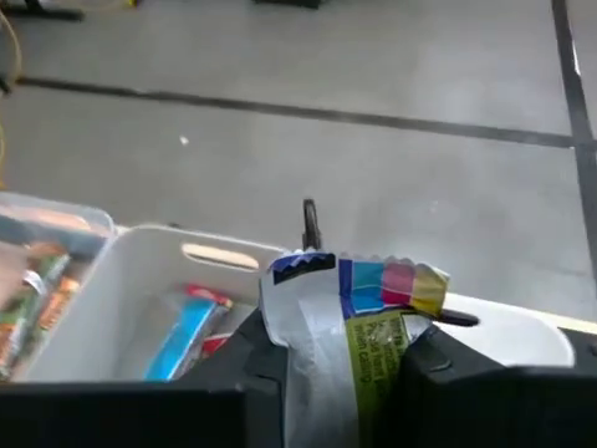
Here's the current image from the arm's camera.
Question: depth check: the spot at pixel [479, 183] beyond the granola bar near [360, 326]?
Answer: Yes.

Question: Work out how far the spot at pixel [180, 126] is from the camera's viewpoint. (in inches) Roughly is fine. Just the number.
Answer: 73

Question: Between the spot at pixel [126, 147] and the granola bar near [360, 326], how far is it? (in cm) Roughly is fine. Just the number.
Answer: 193

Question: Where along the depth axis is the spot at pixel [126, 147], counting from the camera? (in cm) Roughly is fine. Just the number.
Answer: 179

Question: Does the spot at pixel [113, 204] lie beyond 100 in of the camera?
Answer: No.

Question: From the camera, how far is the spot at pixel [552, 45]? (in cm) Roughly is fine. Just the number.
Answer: 206

